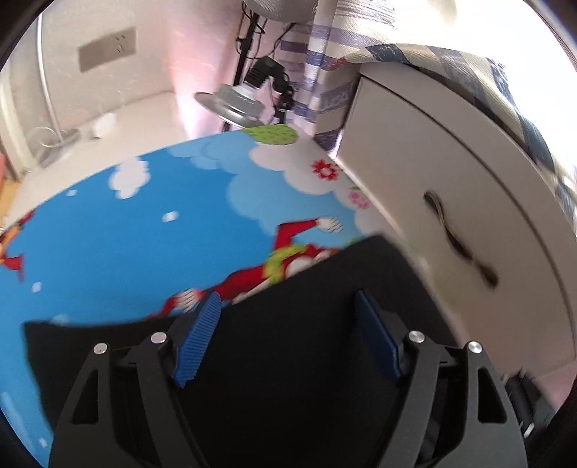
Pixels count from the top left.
Compare the depth of the surface at (303, 120) and the surface at (363, 409); which is closer to the camera? The surface at (363, 409).
How far from the camera would you say the surface at (351, 187) is, in centimeters? No need to be exact. Somewhere near 28 cm.
Okay, the surface at (274, 419) versus the surface at (472, 230): which one's closer to the camera? The nearer one is the surface at (274, 419).
how far away is the surface at (155, 343) from the camera in this shot
Give it in centimeters. No need to be exact. It's roughly 6 cm from the lens.
At what distance from the camera does the surface at (271, 296) appear, in centimeters? No need to be exact. The surface at (271, 296) sits about 11 cm away.
The surface at (274, 419) to the surface at (351, 187), how far, in centimeters? No need to be exact. Just about 26 cm.
The surface at (472, 230) from the surface at (155, 343), distance, in centimeters? No need to be exact. Estimated: 25 cm.
